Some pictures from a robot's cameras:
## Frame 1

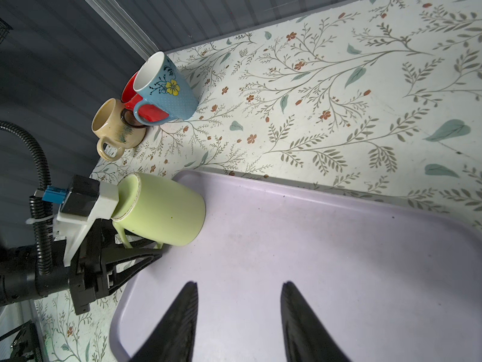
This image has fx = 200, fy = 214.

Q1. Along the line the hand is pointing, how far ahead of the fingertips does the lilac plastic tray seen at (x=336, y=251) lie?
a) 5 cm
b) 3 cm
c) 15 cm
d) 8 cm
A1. d) 8 cm

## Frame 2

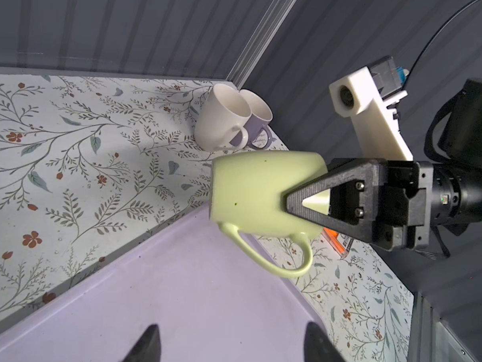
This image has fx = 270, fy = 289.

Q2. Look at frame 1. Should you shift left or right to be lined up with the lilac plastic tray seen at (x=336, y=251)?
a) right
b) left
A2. a) right

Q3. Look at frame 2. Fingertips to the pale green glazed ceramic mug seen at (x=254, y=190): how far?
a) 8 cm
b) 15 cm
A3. b) 15 cm

